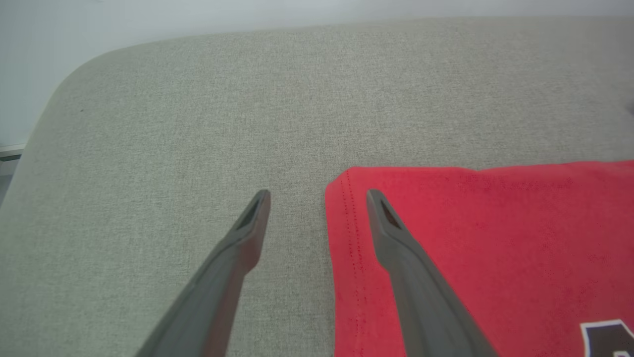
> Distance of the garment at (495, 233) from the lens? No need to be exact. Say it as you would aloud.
one hundred forty-seven millimetres
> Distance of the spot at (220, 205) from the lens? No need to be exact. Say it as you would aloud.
one hundred seventy-six millimetres
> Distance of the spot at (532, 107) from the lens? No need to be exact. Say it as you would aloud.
one hundred ninety-one millimetres
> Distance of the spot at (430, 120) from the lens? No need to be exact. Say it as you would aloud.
one hundred ninety-two millimetres
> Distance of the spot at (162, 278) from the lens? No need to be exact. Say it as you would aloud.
one hundred sixty millimetres
